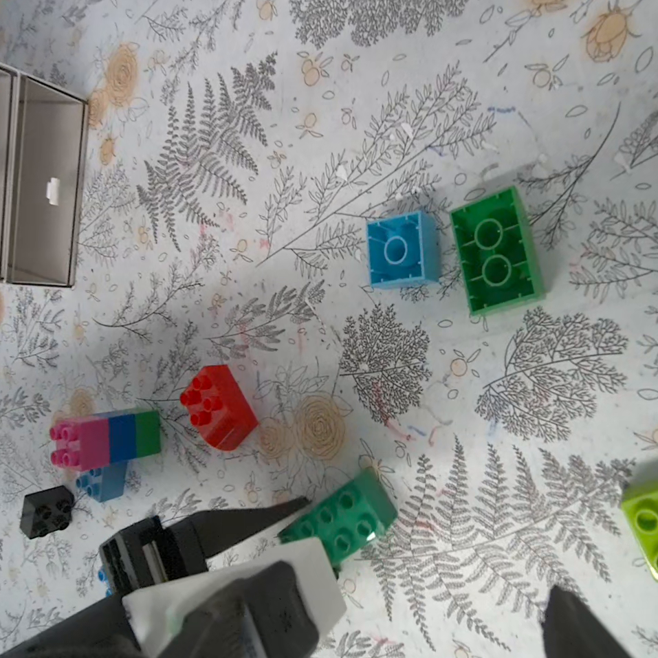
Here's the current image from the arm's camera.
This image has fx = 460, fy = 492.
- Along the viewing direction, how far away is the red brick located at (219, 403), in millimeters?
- About 301 millimeters.
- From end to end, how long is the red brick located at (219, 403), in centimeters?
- About 5.2 centimeters.
